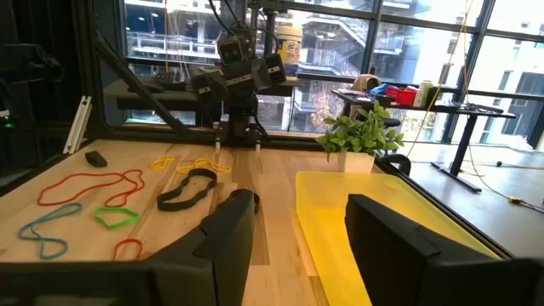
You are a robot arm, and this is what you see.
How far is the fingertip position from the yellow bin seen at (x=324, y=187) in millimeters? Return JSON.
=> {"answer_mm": 370}
